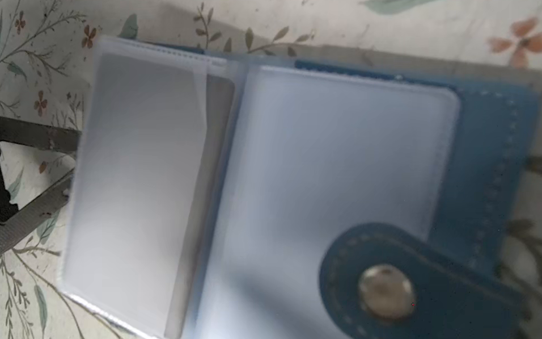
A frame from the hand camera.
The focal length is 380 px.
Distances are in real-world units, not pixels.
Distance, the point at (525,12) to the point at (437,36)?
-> 1.8 cm.
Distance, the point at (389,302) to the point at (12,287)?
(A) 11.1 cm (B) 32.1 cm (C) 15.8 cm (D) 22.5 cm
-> (D) 22.5 cm
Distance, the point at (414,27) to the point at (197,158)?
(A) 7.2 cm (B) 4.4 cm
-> (A) 7.2 cm
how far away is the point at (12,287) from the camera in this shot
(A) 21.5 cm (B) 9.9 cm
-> (A) 21.5 cm
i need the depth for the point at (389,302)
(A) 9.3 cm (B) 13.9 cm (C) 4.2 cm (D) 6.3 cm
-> (A) 9.3 cm
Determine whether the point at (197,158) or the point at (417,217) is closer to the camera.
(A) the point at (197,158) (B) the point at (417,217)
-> (B) the point at (417,217)
